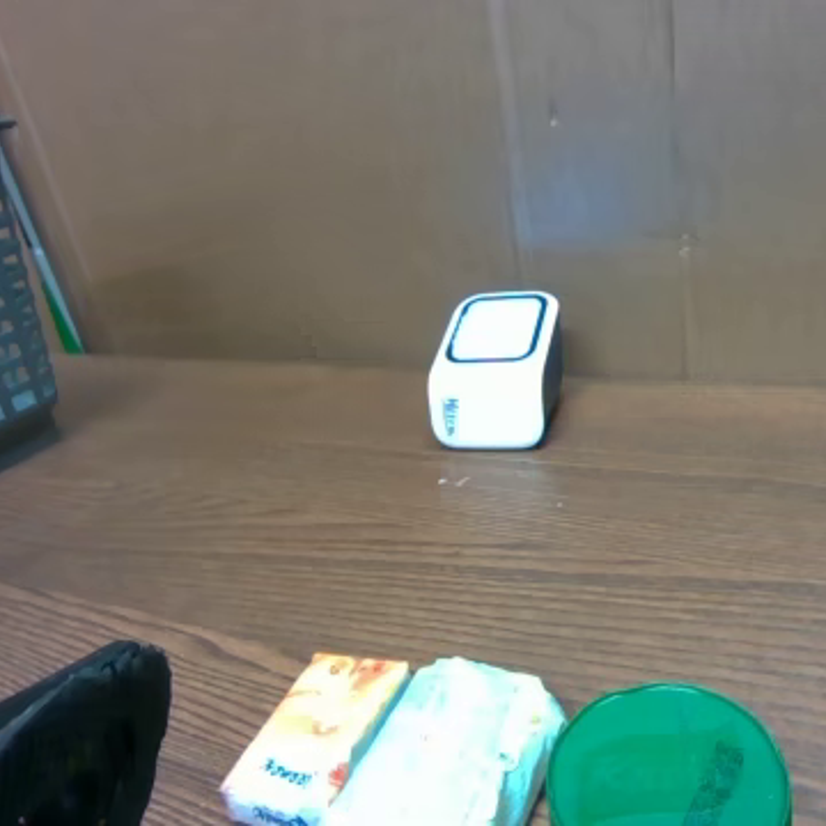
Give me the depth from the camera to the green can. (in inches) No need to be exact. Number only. 8
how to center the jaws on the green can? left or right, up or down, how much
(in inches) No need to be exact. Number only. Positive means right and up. +2, -4
